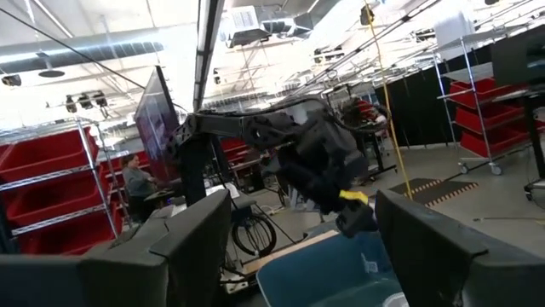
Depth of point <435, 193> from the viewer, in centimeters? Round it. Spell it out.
three hundred forty centimetres
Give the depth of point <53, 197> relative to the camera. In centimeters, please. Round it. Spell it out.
two hundred seven centimetres
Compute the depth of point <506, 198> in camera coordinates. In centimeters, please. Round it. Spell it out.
two hundred seventy-five centimetres
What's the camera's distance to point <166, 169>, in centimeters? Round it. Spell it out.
one hundred twenty-three centimetres
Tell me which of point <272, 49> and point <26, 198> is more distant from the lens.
point <272, 49>
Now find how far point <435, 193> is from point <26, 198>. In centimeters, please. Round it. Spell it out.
four hundred nine centimetres
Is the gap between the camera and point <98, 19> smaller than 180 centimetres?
no
